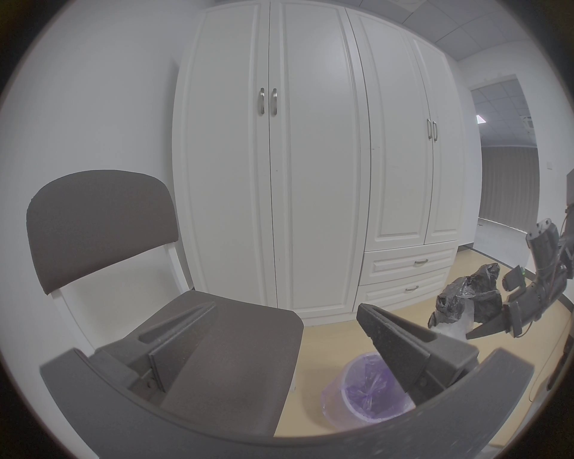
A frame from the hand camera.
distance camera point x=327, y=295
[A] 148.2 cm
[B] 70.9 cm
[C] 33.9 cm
[B]
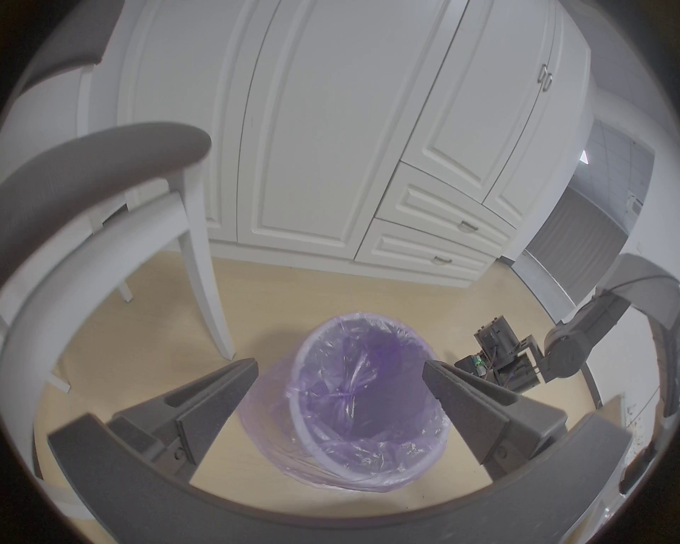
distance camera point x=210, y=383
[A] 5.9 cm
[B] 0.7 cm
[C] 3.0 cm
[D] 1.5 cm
[A]
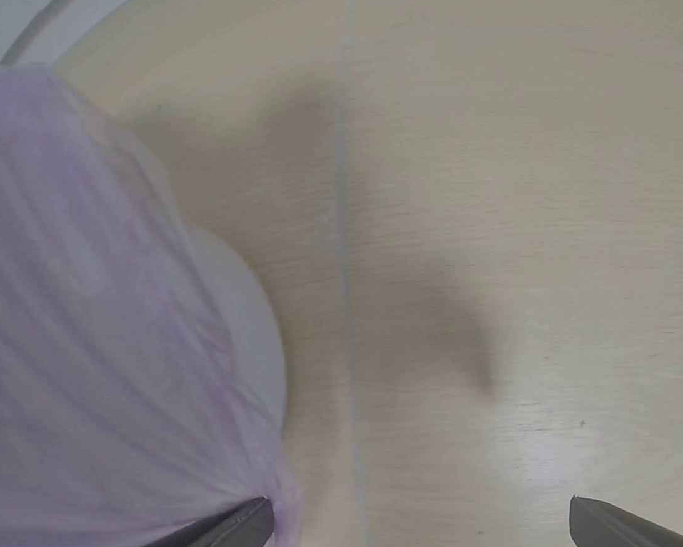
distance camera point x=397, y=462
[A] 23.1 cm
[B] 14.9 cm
[B]
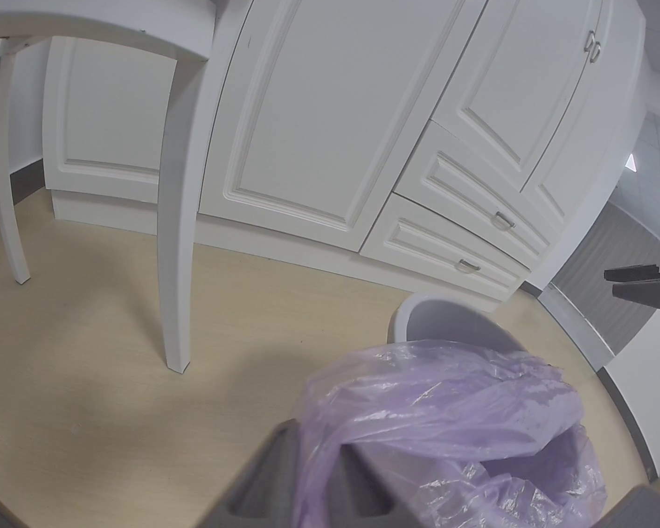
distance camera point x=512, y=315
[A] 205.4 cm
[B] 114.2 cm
[B]
